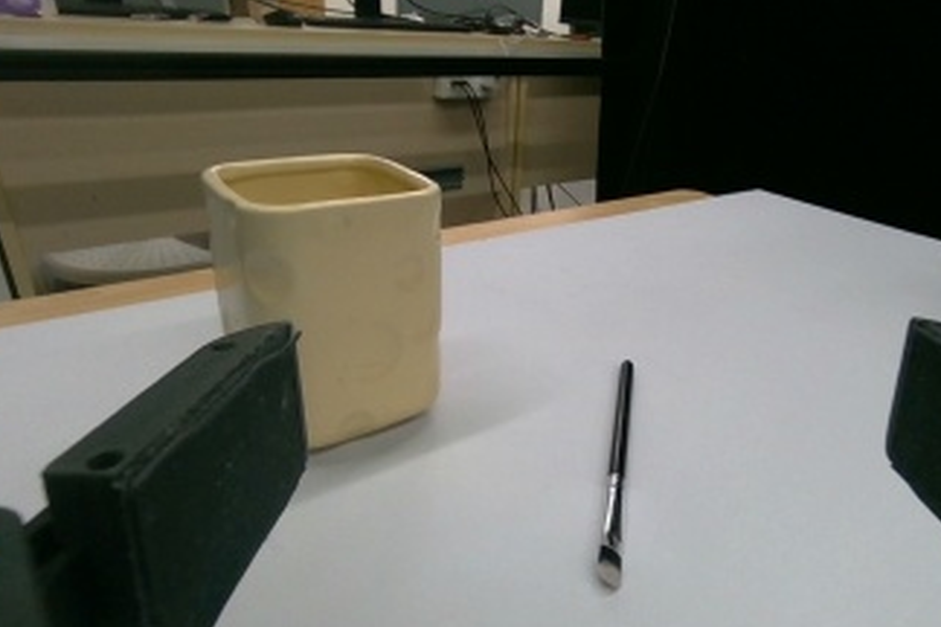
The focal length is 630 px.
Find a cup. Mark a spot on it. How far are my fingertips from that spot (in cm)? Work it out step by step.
Where the fingertips would meet: at (584, 344), depth ~ 11.2 cm
Cup: at (323, 219), depth ~ 22.7 cm
Ahead = object depth - fingertip depth = 22.7 - 11.2 = 11.5 cm
Right of the fingertips ~ -8.3 cm
Down from the fingertips ~ -3.8 cm
Distance = sqrt(ahead**2 + right**2 + down**2) = sqrt(11.5**2 + (-8.3)**2 + (-3.8)**2) = 14.7 cm
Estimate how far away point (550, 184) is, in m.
1.969
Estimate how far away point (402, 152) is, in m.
1.618
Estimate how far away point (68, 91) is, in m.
1.164
